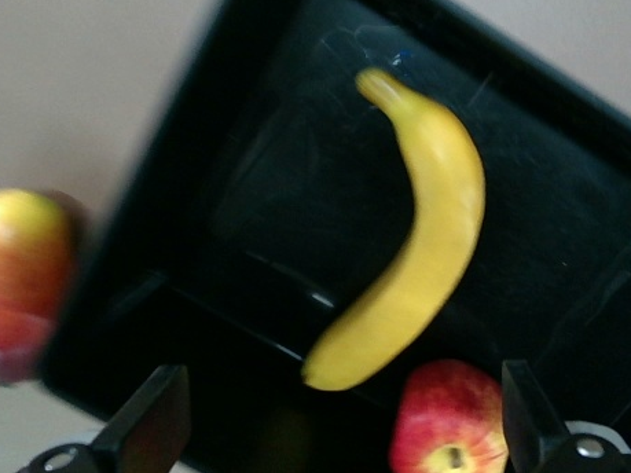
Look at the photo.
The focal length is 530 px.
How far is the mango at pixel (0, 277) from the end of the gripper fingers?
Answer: It's 23.3 cm.
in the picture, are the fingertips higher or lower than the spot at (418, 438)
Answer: In the picture, the fingertips appear higher than the spot at (418, 438).
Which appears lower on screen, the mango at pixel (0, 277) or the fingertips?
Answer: The fingertips are lower in the frame.
